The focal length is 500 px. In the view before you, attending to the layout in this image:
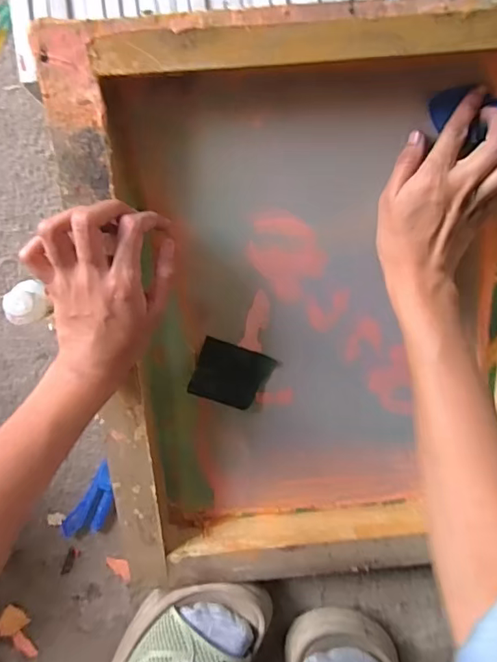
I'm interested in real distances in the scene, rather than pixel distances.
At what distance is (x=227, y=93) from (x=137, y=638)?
1.611 ft

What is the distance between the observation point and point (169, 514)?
50.7 centimetres

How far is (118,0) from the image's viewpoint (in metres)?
0.320

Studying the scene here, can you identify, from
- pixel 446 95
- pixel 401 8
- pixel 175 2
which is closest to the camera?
pixel 401 8

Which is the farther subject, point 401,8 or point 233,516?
point 233,516

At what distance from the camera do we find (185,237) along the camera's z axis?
39.0 centimetres

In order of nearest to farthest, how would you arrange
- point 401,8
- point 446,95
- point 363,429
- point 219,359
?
point 401,8 → point 446,95 → point 219,359 → point 363,429

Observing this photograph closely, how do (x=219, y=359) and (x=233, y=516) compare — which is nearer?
(x=219, y=359)

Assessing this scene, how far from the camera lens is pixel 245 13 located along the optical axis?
285 millimetres

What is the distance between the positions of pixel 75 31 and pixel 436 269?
0.293 meters

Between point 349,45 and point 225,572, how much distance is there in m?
0.456

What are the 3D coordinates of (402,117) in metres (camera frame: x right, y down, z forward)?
(0.114, -0.158, 0.347)

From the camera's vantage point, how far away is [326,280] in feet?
1.334

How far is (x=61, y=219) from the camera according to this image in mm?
312

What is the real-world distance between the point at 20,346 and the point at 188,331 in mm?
185

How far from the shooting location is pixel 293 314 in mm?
420

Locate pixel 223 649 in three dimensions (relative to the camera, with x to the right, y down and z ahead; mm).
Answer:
(-22, 273, 490)

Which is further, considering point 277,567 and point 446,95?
point 277,567

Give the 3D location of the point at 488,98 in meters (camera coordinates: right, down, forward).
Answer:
(0.181, -0.175, 0.352)

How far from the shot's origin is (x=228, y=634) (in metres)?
0.495

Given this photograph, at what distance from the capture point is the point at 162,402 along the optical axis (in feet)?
1.470

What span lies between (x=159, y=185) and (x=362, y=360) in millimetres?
229
